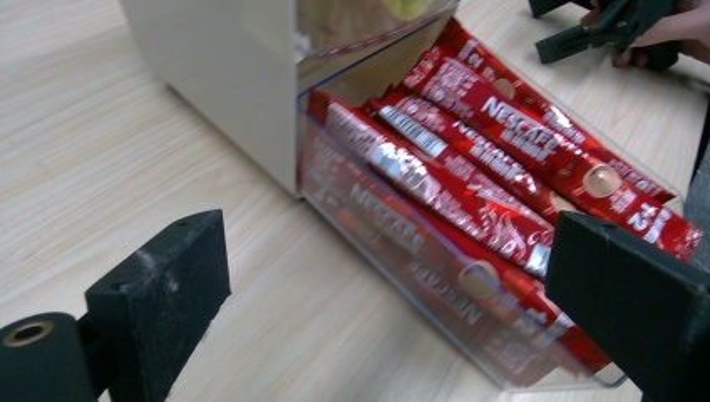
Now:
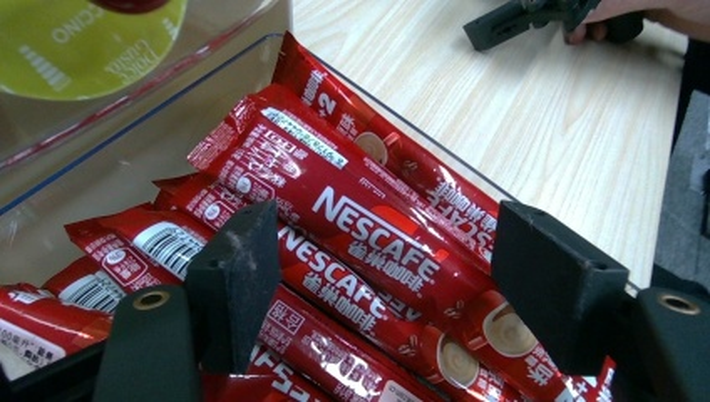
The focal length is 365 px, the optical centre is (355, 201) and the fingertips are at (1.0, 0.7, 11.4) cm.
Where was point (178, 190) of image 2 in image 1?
[383, 99]
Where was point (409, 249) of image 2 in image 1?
[540, 133]
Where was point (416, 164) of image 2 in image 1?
[533, 100]
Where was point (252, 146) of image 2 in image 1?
[443, 74]
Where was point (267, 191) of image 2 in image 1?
[454, 99]
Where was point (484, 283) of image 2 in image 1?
[585, 155]
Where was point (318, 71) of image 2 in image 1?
[473, 40]
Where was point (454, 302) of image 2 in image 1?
[567, 164]
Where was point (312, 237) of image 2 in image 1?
[476, 127]
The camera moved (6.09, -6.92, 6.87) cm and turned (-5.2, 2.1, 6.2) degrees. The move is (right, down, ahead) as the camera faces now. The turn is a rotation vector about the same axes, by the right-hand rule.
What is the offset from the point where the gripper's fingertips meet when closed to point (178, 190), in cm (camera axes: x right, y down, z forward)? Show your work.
Same point in image 1: (383, 99)
Lens distortion: small
Corrected for the turn = (383, 99) rotated by (5.2, -2.1, -6.2) degrees = (357, 61)
Shift in x = 357 - 178 = 179 px
Pixels from centre = 357 - 355 = 2 px
Depth = (focal length * move right - pixels from centre * move ahead) / shift = (365 * 6.09 - 2 * 6.87) / 179 = (2222.85 - 13.74) / 179 = 2209.11 / 179 = 12.3 cm
Right of the camera = (x - centre x) * depth / focal length = (178 - 355) * 12.3 / 365 = -6.0 cm
Down from the camera = (y - centre y) * depth / focal length = (190 - 201) * 12.3 / 365 = -0.4 cm
Offset = (right, down, depth) - fingertips = (-6.0, -0.4, 12.3) - (1.0, 0.7, 11.4) = (-7.0, -1.1, 0.9) cm
If I closed now, would that point be between the fingertips? no
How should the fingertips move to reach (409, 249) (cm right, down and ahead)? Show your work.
Same point in image 1: (540, 133)
Lens distortion: small
Corrected for the turn = (540, 133) rotated by (5.2, -2.1, -6.2) degrees = (517, 80)
Shift in y = 80 - 249 = -169 px
Pixels from centre = 80 - 201 = -121 px
Depth = (focal length * move down - pixels from centre * move ahead) / shift = (365 * (-6.92) - (-121) * 6.87) / (-169) = (-2525.8 - (-831.27)) / (-169) = -1694.53 / (-169) = 10.0 cm
Right of the camera = (x - centre x) * depth / focal length = (409 - 355) * 10.0 / 365 = 1.5 cm
Down from the camera = (y - centre y) * depth / focal length = (249 - 201) * 10.0 / 365 = 1.3 cm
Offset = (right, down, depth) - fingertips = (1.5, 1.3, 10.0) - (1.0, 0.7, 11.4) = (0.5, 0.6, -1.4) cm
If I closed now, would that point be between the fingertips? yes
